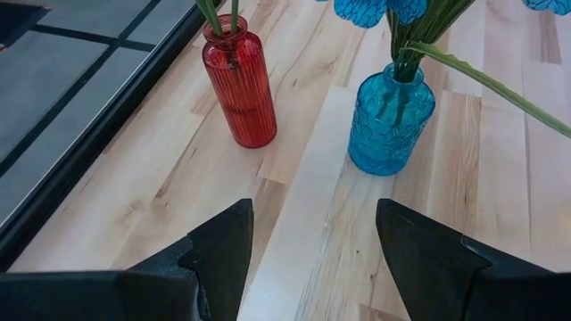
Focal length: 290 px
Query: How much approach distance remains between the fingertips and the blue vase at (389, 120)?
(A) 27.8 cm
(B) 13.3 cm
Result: B
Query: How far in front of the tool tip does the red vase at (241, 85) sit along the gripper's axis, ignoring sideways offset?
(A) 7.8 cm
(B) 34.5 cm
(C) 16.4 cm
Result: C
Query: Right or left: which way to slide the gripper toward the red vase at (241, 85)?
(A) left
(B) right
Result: A
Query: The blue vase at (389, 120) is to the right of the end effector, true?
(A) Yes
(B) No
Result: A
